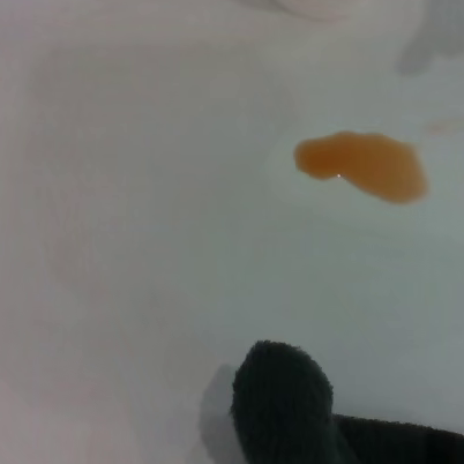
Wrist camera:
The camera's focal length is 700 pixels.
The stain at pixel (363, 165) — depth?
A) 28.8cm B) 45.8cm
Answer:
A)
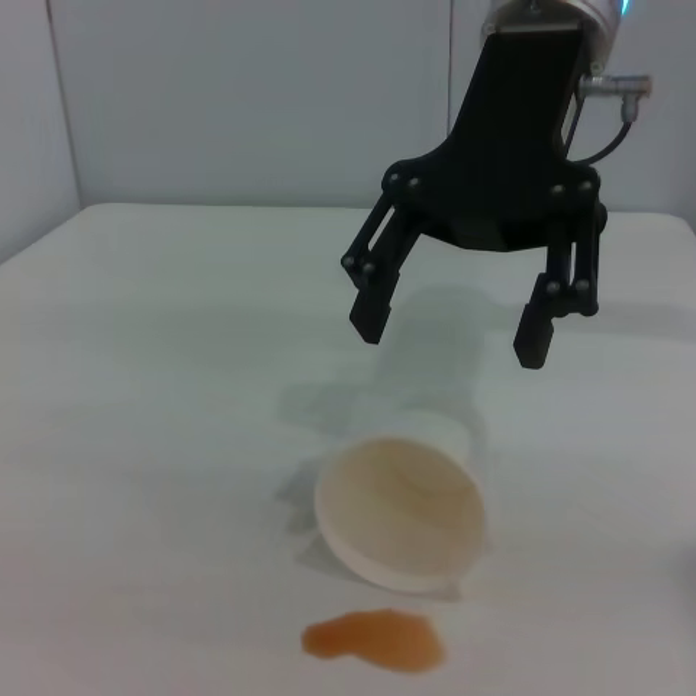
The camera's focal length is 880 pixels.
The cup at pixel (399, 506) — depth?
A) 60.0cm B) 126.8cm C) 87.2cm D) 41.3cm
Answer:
D)
